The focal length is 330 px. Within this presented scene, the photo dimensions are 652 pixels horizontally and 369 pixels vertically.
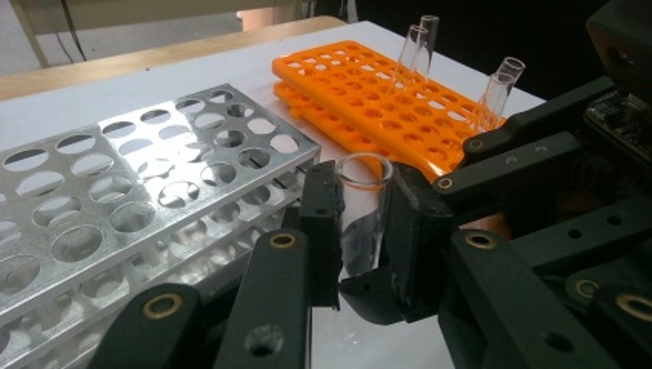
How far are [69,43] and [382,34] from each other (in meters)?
1.33

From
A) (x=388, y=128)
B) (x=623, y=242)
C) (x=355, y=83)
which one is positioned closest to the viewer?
(x=623, y=242)

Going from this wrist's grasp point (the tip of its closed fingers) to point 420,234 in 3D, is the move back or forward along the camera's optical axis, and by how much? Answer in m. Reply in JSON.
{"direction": "back", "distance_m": 0.036}

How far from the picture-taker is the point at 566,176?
113 millimetres

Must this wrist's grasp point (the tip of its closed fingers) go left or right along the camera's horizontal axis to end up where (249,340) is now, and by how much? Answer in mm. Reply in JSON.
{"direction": "left", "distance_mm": 21}

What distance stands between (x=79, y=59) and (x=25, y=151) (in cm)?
150.2

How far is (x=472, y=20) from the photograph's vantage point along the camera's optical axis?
1.03m

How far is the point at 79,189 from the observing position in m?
0.16

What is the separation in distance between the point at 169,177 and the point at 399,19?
1.31 m

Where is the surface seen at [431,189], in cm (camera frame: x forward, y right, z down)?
(8.6, 2.7, 0.1)

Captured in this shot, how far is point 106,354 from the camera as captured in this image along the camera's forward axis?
0.05 metres

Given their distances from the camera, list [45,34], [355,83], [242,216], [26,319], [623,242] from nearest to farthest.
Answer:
[623,242], [26,319], [242,216], [355,83], [45,34]

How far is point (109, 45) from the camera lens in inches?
73.20

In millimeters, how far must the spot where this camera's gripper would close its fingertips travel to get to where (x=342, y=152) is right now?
218

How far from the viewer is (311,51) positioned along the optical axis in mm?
373

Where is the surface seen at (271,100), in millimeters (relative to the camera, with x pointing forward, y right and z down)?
(378, -62, -95)

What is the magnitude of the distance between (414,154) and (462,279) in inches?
7.77

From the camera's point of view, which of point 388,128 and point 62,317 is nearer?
point 62,317

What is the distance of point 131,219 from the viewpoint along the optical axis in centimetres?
15.5

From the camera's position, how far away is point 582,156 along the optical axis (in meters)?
0.11

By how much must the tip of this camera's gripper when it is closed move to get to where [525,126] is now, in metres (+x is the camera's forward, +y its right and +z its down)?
(0.011, 0.064, -0.023)

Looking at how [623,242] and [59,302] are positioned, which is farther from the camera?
[59,302]

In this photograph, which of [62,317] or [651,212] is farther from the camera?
[62,317]

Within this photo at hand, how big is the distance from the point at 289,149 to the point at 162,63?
346 millimetres

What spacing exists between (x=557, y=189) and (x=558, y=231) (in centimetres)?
3.1

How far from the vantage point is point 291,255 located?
0.224 ft

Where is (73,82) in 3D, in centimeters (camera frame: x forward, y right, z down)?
(39.7, -30.3, -12.3)
